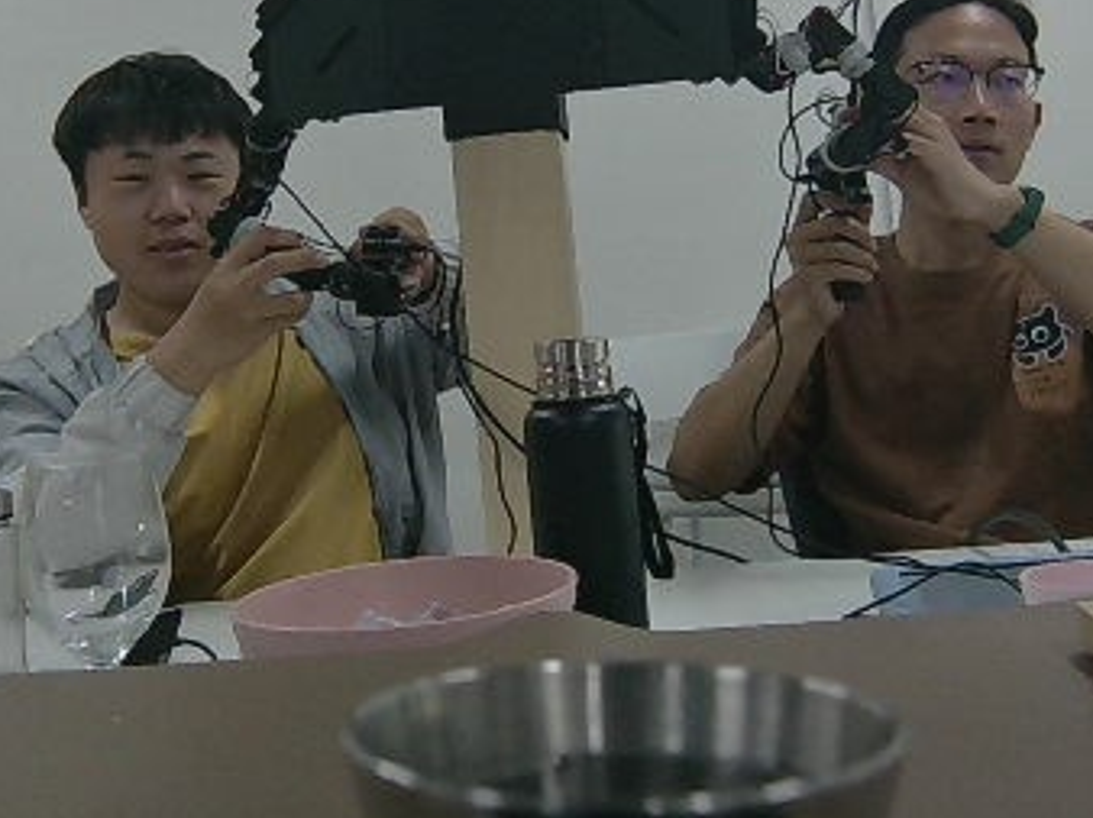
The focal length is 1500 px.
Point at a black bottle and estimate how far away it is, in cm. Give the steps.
Pixel: (580, 421)
Edges: (530, 487), (637, 480)
Apparent span = √((637 − 530)² + (487 − 480)²) = 107 px
Actual span ≈ 6.8 cm
Distance from the camera = focal length × actual span / apparent span = 1500 × 6.8 / 107 = 95.3 cm
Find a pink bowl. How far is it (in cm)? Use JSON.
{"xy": [422, 599], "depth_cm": 93.6}
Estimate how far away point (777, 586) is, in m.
1.23
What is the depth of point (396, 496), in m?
1.70
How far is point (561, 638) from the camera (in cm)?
64.9
